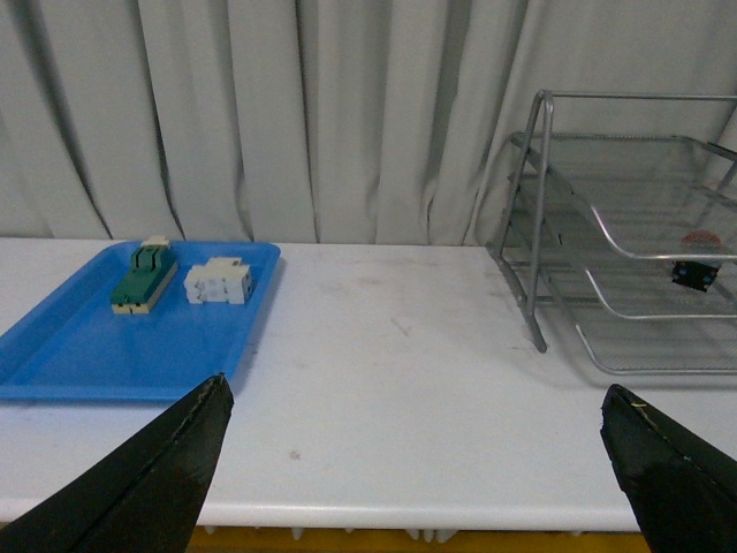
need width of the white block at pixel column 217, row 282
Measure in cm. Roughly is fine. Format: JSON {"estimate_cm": 8}
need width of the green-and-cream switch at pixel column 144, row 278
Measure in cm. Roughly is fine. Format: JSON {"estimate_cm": 6}
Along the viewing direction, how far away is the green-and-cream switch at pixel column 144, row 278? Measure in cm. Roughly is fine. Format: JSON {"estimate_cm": 60}
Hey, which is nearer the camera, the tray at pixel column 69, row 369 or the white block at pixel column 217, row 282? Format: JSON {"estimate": "tray"}
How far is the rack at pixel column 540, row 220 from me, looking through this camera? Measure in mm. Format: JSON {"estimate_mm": 525}
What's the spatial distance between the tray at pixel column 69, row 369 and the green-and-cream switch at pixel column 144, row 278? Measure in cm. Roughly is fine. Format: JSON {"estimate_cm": 15}
